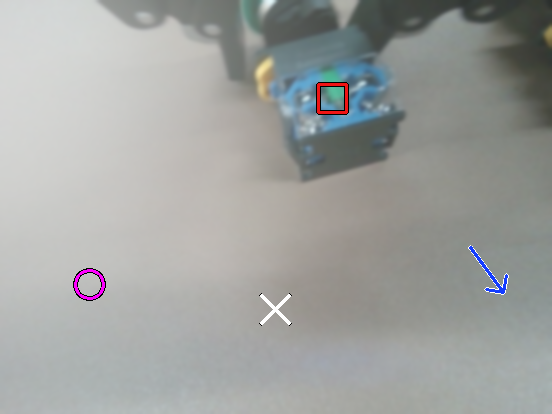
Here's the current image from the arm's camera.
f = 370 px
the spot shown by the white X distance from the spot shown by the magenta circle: 6.5 centimeters
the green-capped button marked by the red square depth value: 10.7 centimeters
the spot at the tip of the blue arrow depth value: 11.2 centimeters
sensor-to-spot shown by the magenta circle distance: 12.6 centimeters
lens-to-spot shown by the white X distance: 11.7 centimeters
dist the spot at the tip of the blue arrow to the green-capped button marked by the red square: 7.7 centimeters
